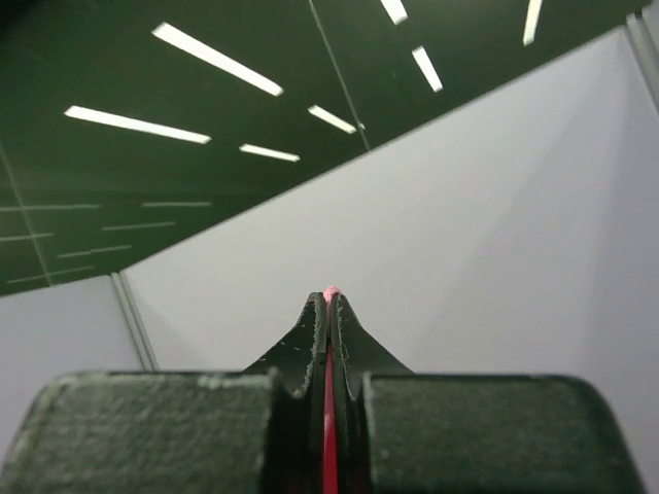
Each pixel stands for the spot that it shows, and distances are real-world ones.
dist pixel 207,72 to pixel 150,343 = 61.8 inches
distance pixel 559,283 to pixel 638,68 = 13.7 inches
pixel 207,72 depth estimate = 81.8 inches
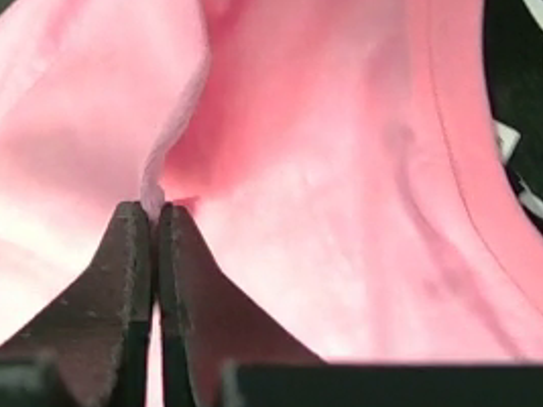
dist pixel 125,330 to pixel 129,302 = 0.4 inches
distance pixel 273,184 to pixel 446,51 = 3.0 inches
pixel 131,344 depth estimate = 3.3 inches
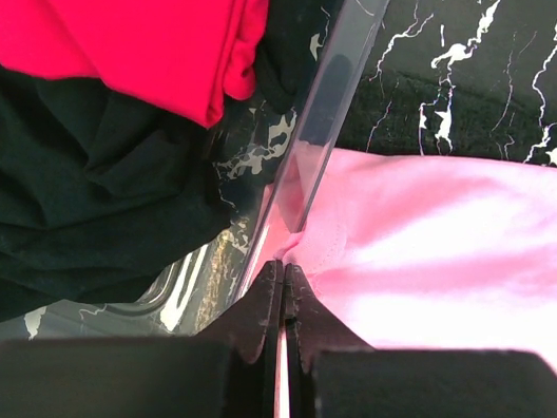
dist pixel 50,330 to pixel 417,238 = 9.2 inches
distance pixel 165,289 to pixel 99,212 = 2.7 inches
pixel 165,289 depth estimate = 10.0 inches
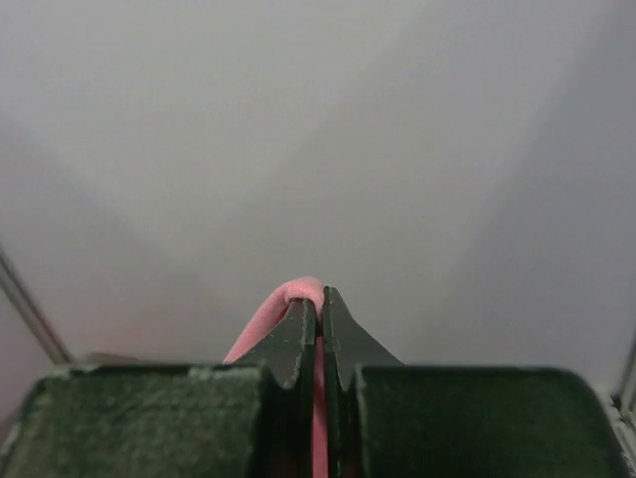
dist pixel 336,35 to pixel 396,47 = 3.1 inches
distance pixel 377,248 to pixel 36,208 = 25.1 inches
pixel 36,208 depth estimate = 29.3 inches
